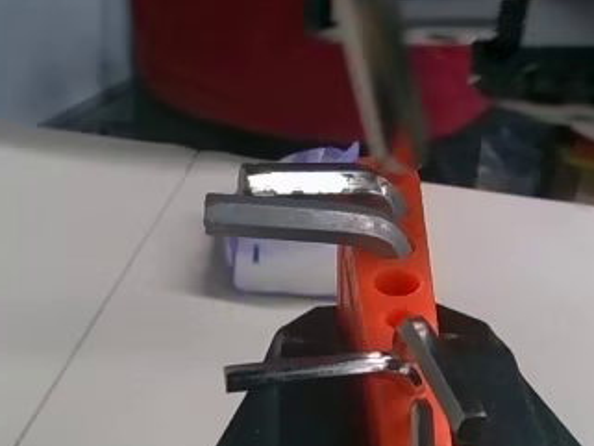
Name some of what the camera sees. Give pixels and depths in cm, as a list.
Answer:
- hex key holder (395, 380): 7.0 cm

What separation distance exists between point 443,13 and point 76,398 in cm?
28.2

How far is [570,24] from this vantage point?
119 millimetres

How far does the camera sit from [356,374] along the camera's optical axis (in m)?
0.070

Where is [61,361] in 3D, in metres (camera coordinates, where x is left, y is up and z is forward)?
(0.121, -0.072, 0.373)

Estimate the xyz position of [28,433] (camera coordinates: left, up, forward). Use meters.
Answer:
(0.121, -0.095, 0.323)

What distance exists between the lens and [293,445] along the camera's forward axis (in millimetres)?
65

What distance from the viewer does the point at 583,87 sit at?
0.118 metres

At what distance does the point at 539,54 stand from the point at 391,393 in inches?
2.95

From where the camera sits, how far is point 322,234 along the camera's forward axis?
8.0cm

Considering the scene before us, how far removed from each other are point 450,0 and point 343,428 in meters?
0.091

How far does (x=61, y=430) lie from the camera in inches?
12.92

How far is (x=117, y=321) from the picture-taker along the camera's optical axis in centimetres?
41.2

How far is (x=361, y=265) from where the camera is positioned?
0.269 feet
